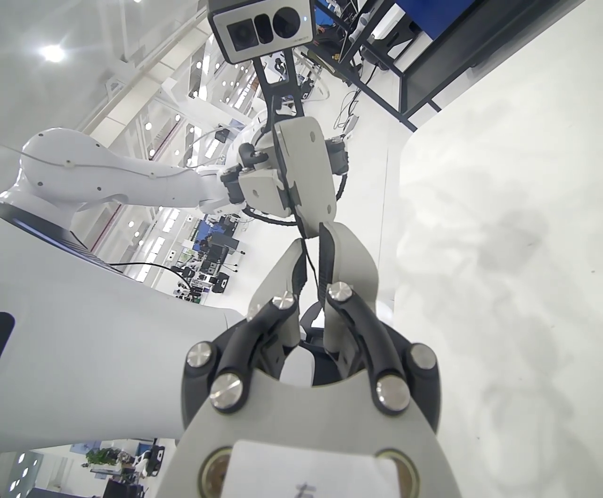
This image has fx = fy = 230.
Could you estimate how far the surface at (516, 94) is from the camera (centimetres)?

Roughly 25.5 cm

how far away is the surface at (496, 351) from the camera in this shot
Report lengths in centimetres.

Roughly 18.6 cm

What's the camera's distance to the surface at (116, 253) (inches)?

Roughly 173.3 in

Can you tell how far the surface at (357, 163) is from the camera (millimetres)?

Roughly 1812 mm

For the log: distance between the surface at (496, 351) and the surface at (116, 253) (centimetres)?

Roughly 588.3 cm

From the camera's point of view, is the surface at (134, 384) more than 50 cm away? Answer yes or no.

No

